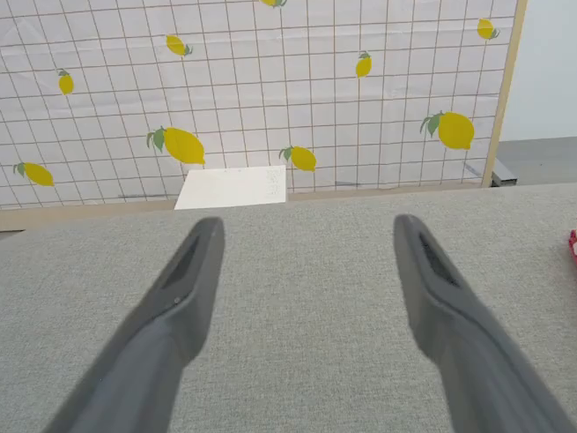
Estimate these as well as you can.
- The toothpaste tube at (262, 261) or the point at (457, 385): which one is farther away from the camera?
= Not in view
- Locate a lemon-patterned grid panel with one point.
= (188, 47)
